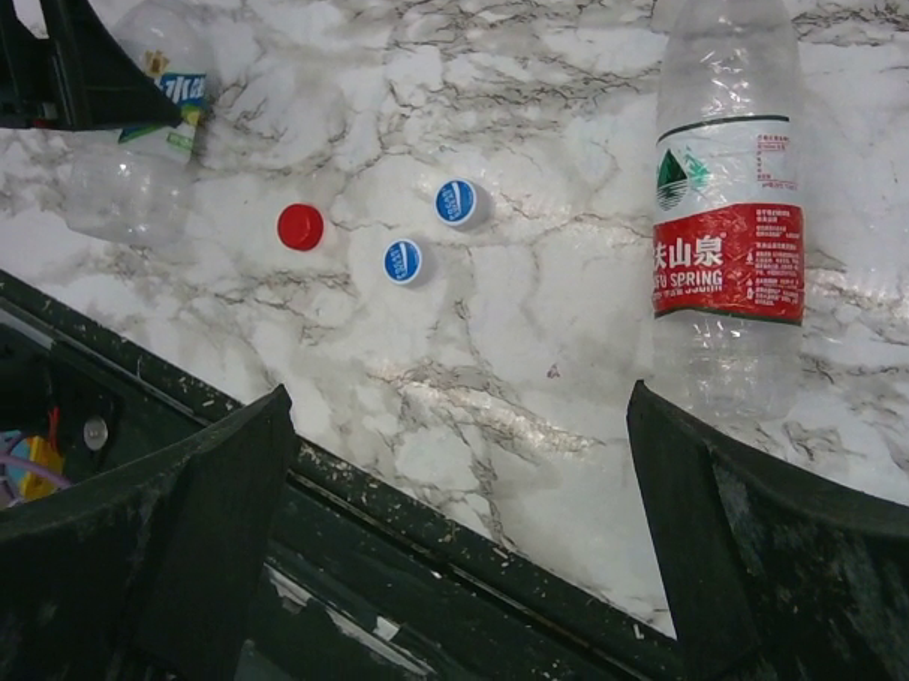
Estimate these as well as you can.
Would telling the robot to swing its gripper rightward in the camera frame send it away from it or toward it, with respect to the red cap @ [301, 220]? Answer: away from it
Does moving the red cap @ [301, 220] to the image centre require increasing its x-coordinate? Answer: yes
